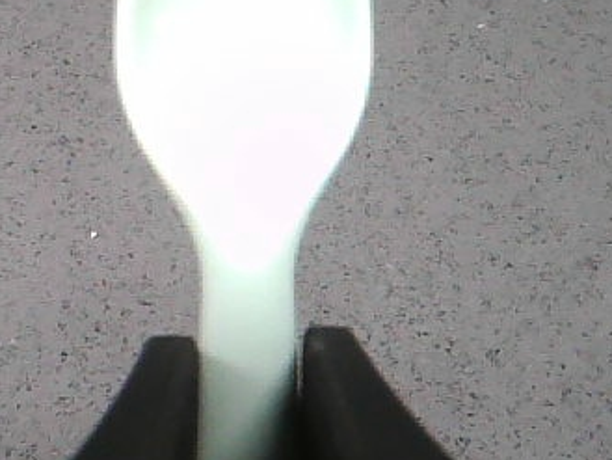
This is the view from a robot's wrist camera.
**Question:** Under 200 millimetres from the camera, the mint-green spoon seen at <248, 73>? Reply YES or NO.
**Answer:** YES.

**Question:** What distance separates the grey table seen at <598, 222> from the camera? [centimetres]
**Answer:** Approximately 47.9 centimetres.

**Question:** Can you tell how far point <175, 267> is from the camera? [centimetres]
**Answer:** Somewhere near 42.5 centimetres.

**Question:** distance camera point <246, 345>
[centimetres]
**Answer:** 11.4 centimetres.

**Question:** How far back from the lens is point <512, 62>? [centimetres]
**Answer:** About 52.5 centimetres from the camera.

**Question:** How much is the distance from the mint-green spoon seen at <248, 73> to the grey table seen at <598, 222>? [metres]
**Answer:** approx 0.392 metres

